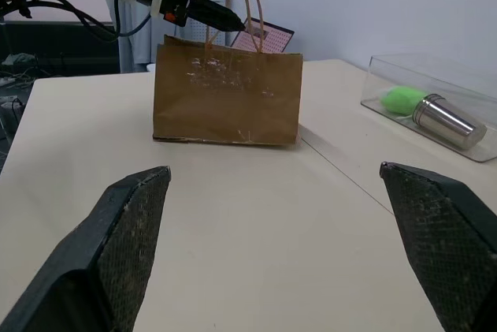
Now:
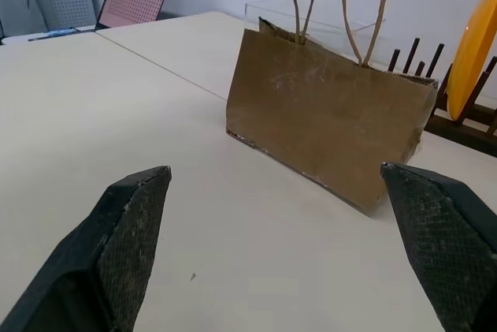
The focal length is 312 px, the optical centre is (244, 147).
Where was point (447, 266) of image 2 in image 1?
on the gripper
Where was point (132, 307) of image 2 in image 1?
on the gripper
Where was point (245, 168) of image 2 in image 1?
[333, 256]
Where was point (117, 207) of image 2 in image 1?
on the gripper
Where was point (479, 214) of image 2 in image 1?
on the gripper
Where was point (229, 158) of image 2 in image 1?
[316, 237]
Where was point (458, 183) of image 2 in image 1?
on the gripper
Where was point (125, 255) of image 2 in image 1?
on the gripper
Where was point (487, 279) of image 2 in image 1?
on the gripper
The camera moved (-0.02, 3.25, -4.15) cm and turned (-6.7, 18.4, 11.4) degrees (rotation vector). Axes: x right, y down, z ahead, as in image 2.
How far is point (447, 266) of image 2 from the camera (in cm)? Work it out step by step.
Same point in image 1: it moves with the camera, so can't triangulate
Depth by eye: about 6.9 cm
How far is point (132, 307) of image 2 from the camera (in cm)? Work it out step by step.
Same point in image 1: it moves with the camera, so can't triangulate
Depth by eye: about 7.1 cm
